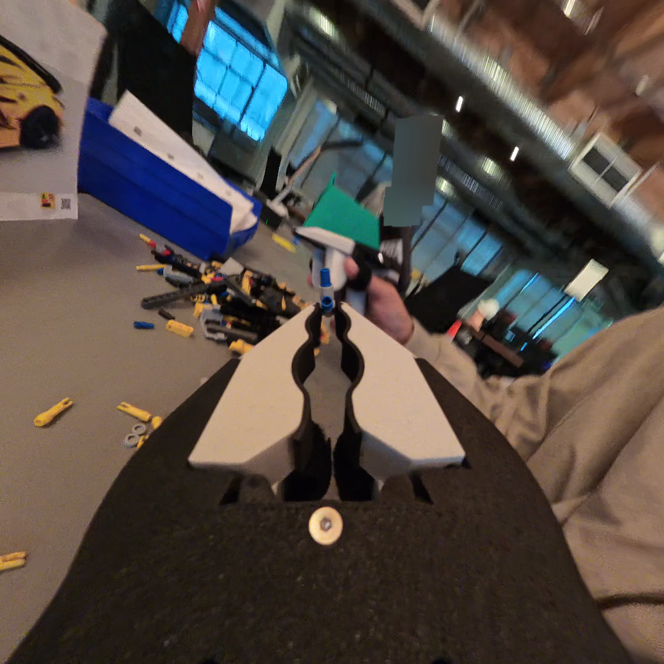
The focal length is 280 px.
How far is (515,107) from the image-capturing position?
9.255 feet

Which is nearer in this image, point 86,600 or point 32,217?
point 86,600

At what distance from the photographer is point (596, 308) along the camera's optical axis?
16.140ft

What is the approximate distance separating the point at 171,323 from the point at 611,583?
42.5cm

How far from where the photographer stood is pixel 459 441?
0.069 m

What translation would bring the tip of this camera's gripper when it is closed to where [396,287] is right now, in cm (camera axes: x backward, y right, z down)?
(-24.7, 9.2, -4.9)

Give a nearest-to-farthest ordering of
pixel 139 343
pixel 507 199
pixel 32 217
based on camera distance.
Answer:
pixel 139 343 → pixel 32 217 → pixel 507 199

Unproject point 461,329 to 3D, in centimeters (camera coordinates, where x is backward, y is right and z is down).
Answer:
(-341.8, 158.5, -3.6)

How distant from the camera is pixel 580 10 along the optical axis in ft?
7.830

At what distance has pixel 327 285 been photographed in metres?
0.139

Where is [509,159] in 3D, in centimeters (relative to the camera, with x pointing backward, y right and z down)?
(-425.5, 271.8, -263.9)

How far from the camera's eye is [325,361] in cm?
41.0

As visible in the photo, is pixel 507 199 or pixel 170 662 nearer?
pixel 170 662

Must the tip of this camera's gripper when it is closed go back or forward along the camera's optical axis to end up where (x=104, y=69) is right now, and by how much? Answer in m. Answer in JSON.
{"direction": "forward", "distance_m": 0.348}

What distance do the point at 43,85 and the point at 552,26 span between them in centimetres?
432.3

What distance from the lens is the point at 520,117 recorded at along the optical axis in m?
2.867

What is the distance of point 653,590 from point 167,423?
0.340 metres

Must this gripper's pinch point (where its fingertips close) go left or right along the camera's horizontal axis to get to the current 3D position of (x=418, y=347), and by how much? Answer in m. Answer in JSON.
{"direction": "right", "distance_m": 0.115}

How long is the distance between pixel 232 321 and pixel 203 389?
0.870 ft

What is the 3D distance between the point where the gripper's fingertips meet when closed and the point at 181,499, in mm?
112

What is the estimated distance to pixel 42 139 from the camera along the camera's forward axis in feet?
0.872

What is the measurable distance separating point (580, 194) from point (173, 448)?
181.53 inches

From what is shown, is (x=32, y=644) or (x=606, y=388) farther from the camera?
(x=606, y=388)

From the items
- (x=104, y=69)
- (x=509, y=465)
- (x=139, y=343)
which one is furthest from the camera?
(x=104, y=69)

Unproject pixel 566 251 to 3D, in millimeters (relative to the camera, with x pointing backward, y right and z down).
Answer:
(-4905, 4125, -1410)

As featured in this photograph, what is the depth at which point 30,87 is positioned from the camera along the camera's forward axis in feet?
0.780

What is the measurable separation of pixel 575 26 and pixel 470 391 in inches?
162.56
